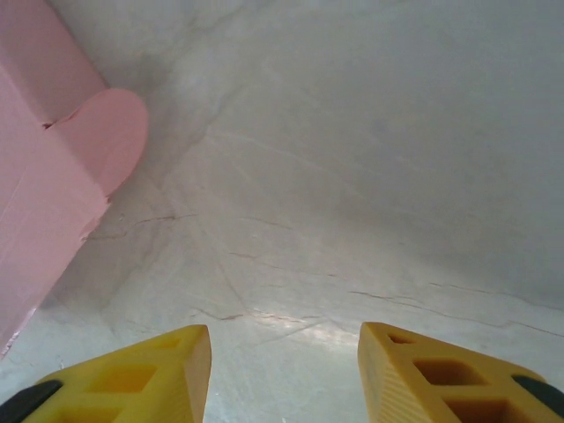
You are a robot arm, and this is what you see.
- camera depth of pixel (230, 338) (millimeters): 160
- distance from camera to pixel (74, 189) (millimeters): 131
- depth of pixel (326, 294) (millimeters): 134
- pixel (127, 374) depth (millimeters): 72
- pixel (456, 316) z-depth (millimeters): 113
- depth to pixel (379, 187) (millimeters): 118
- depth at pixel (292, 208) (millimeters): 134
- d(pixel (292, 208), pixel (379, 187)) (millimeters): 34
